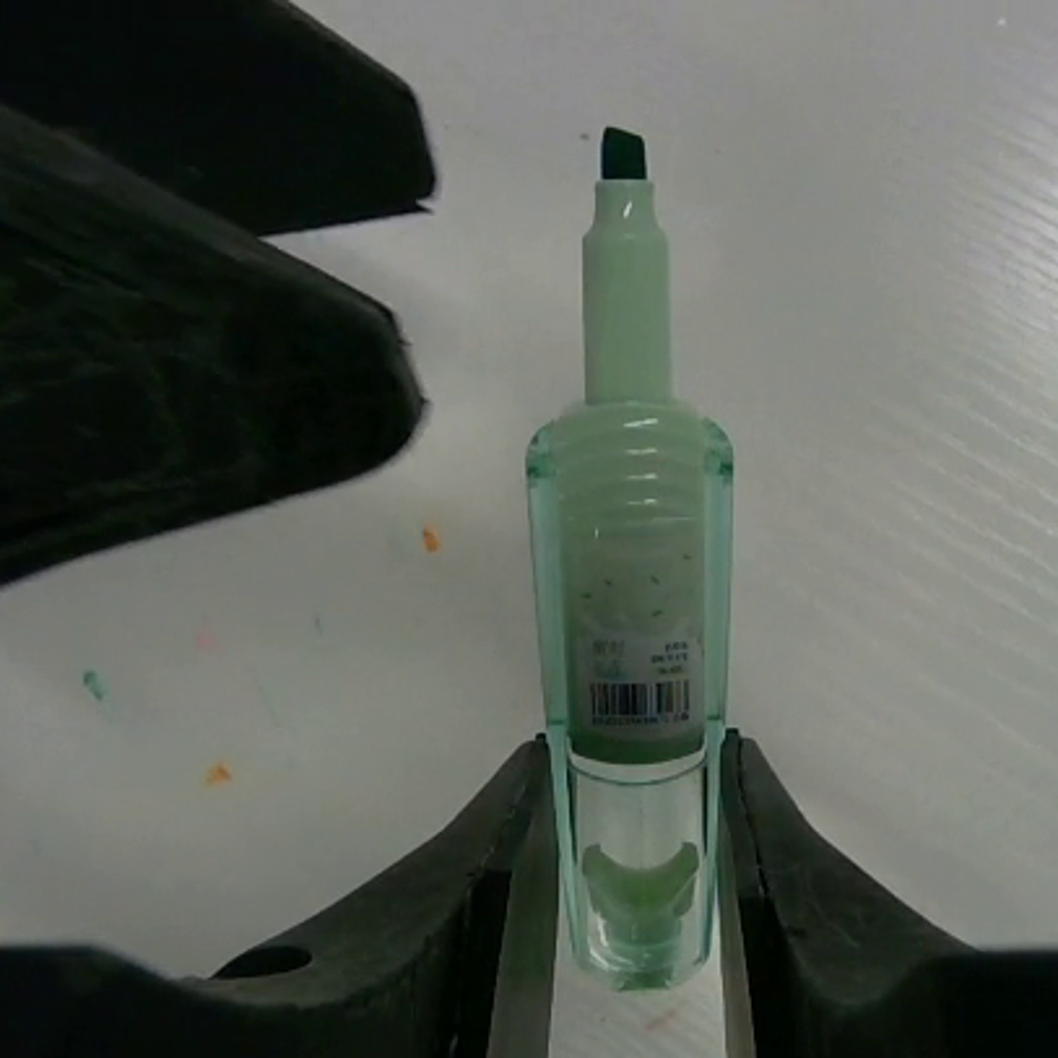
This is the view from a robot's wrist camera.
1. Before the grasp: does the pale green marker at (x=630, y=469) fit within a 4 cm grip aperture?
Yes.
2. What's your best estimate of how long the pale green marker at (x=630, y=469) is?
11.4 cm.
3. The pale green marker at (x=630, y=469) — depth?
12.5 cm.
